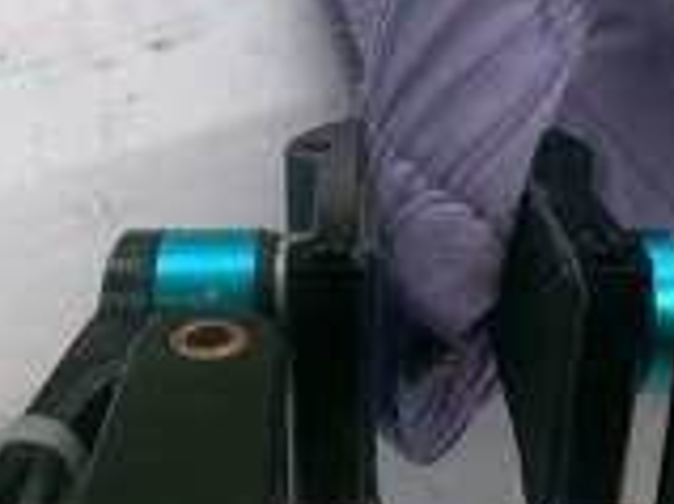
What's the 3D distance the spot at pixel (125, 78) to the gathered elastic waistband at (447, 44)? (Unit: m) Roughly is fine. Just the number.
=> 0.08
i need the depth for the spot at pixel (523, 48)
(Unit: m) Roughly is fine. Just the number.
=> 0.10
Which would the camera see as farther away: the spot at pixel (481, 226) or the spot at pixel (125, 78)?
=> spot at pixel (125, 78)
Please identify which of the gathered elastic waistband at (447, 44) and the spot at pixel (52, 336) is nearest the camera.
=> gathered elastic waistband at (447, 44)
